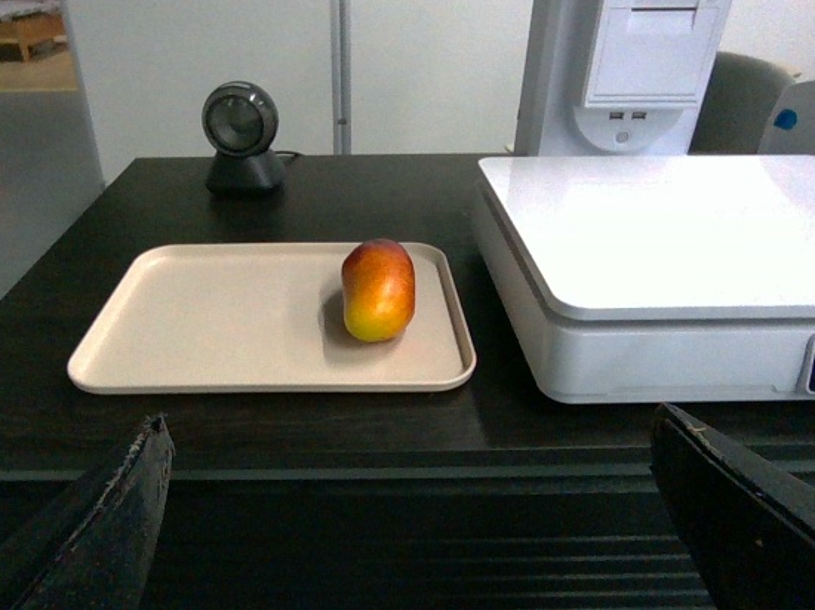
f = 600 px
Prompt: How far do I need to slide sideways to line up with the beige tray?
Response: 130 millimetres to the left.

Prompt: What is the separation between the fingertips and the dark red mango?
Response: 352 millimetres.

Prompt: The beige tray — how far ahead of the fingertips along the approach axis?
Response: 343 millimetres.

